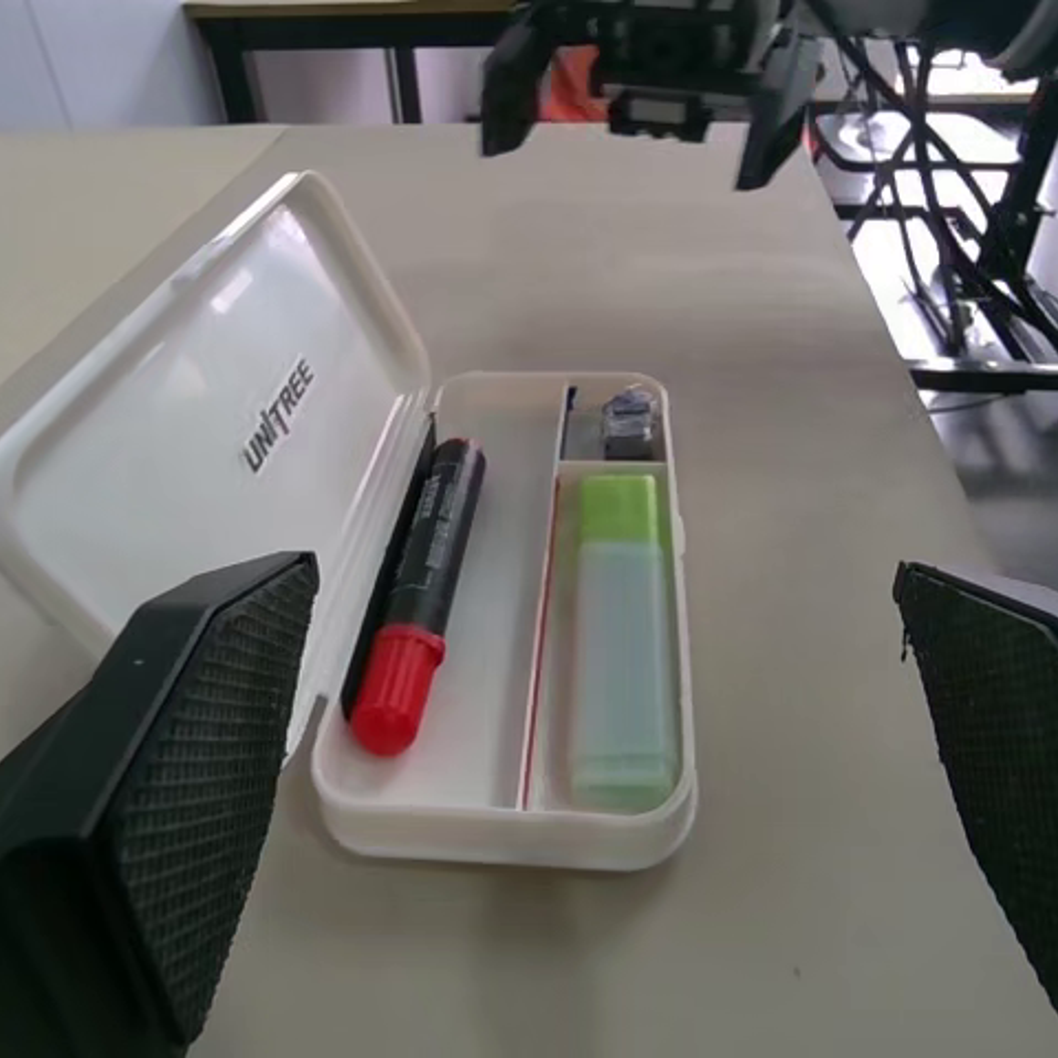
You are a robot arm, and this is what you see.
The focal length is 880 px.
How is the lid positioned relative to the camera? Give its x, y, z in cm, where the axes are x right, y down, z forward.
-7.6, -2.7, 21.4
